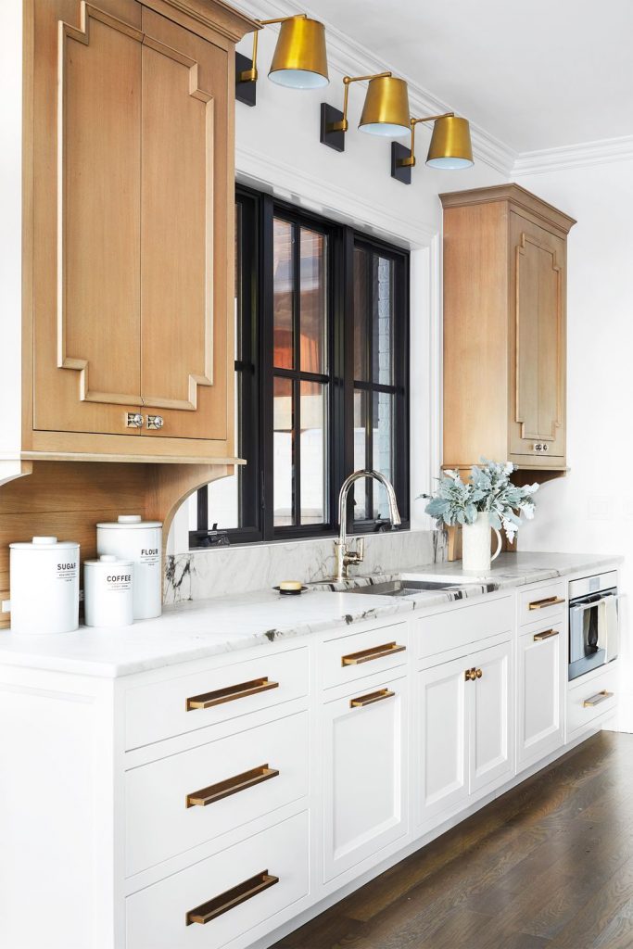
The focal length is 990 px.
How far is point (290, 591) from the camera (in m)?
3.06
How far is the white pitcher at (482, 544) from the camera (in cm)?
391.2
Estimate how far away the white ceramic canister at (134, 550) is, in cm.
248.8
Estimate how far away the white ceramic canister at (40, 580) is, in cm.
221.7
